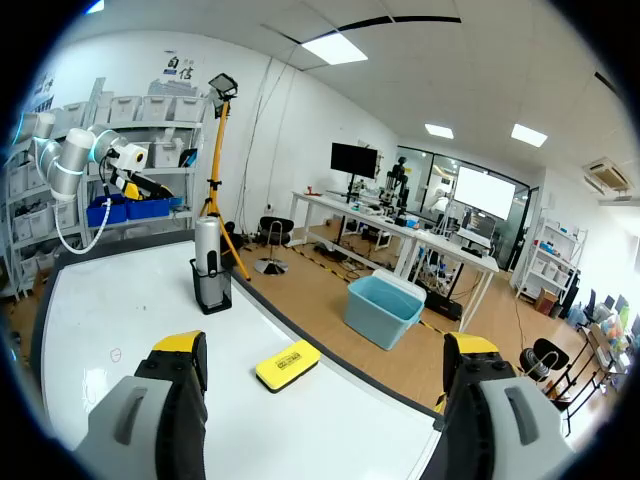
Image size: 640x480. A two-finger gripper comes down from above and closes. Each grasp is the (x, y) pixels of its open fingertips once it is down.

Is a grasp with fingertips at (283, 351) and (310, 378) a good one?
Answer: Yes

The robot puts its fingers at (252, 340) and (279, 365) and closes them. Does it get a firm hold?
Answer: No

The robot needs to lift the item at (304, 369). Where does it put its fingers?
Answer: [[271, 353], [306, 388]]

